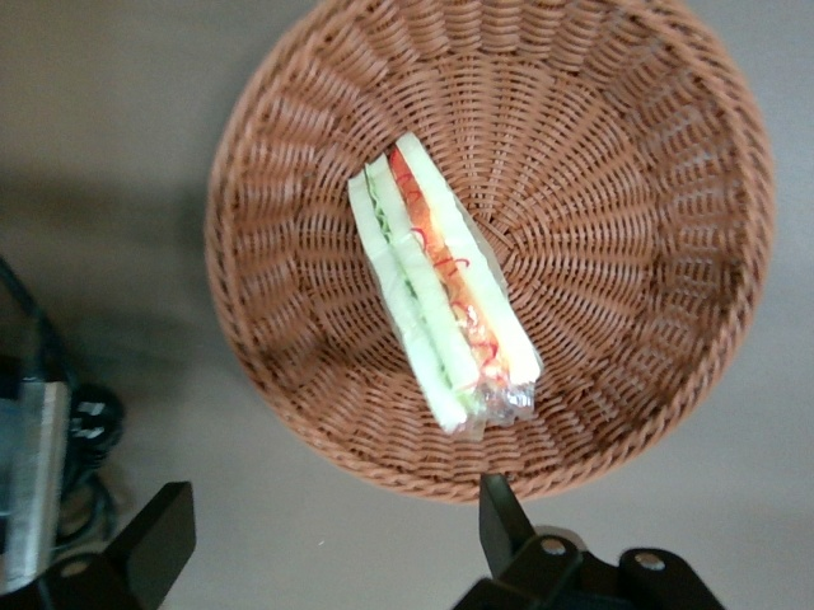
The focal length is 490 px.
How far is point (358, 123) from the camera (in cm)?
28.1
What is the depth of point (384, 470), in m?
0.295
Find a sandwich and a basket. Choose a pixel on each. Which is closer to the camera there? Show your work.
Sandwich: pixel (444, 304), depth ≈ 21.7 cm
Basket: pixel (611, 153), depth ≈ 28.3 cm
Depths: 21.7 < 28.3
Closer to the camera: sandwich
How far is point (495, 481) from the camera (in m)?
0.139
